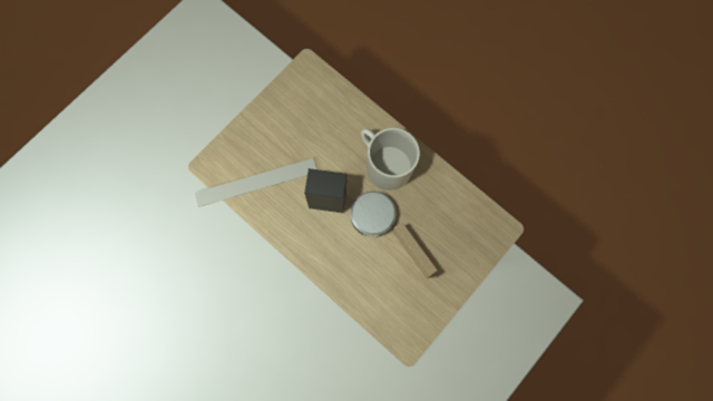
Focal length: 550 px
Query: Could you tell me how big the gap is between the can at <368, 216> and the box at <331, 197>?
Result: 1.4 centimetres
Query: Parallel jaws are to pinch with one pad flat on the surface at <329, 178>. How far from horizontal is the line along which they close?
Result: 90°
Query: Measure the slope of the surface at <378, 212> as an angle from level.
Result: 0°
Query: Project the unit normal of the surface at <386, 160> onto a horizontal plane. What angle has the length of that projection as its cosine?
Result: 90°
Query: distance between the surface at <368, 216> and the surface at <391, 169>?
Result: 11.3 centimetres
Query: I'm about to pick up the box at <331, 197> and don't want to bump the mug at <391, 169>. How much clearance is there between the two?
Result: 4.9 centimetres
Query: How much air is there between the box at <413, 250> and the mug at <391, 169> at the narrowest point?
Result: 7.3 centimetres
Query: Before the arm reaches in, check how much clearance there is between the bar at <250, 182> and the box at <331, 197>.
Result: 2.4 centimetres
